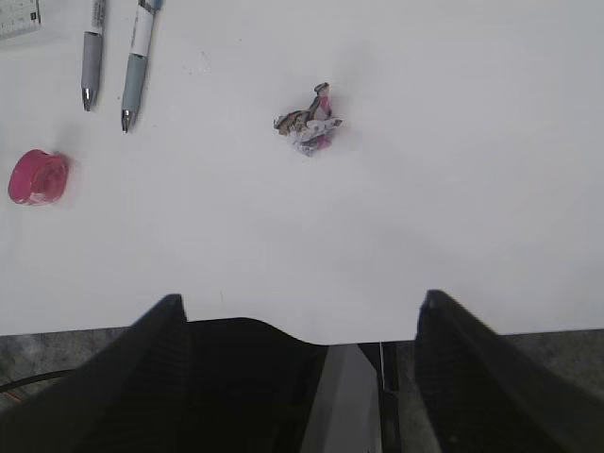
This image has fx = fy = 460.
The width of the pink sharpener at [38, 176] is 0.04 m.
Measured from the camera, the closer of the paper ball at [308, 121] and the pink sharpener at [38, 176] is the paper ball.
